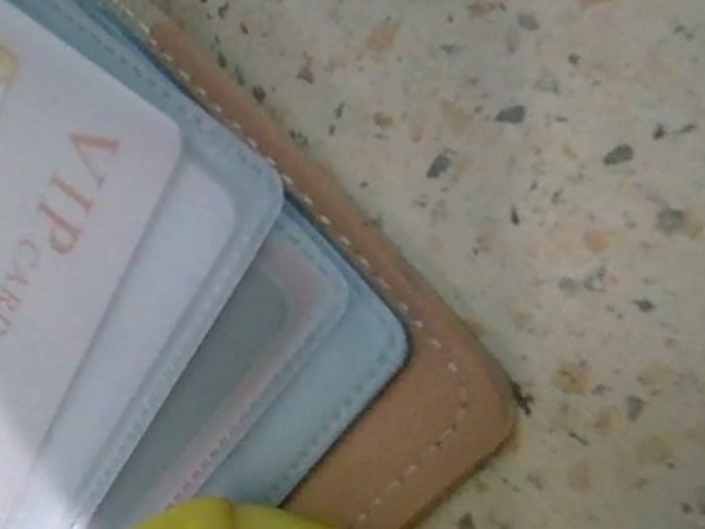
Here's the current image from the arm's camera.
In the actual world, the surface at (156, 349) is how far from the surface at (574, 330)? Roughly 4.3 cm in a straight line.
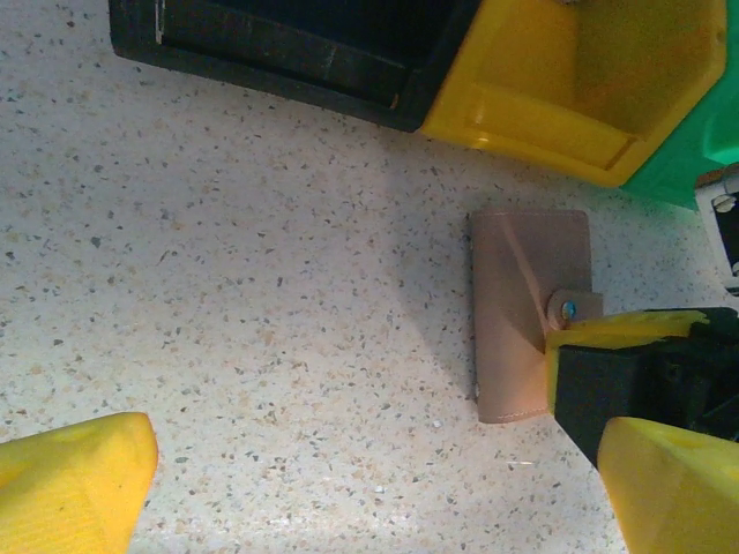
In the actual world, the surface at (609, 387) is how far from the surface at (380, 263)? Roughly 10.9 cm in a straight line.
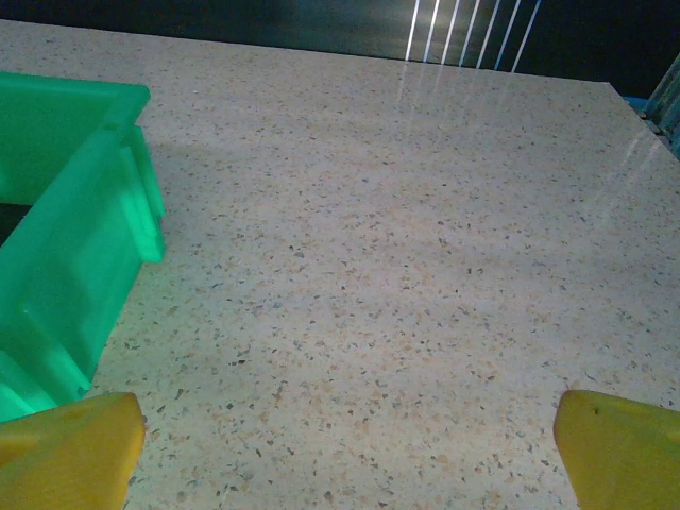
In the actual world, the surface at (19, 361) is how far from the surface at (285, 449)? Roughly 9.3 cm in a straight line.
